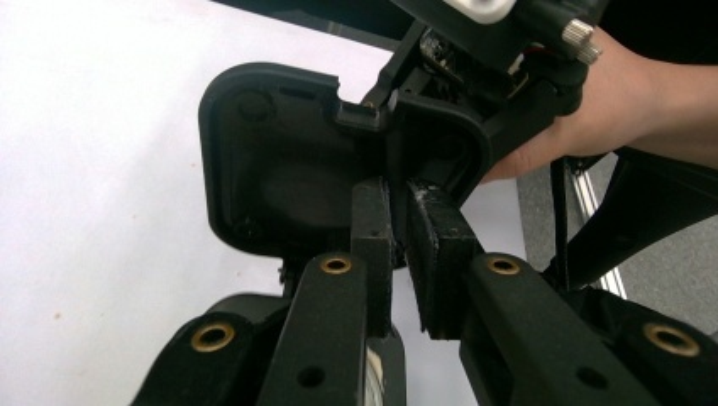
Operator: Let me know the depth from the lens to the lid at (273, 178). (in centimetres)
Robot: It's 10.4 centimetres away.
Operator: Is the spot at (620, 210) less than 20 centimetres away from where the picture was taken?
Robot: No.
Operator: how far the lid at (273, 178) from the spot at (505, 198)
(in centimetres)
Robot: Estimated: 23.7 centimetres.
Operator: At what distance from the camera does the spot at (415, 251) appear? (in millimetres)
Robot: Its depth is about 90 millimetres.
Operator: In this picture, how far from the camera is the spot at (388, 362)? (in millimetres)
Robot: Roughly 125 millimetres.
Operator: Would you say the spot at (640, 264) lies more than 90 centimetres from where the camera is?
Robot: Yes.
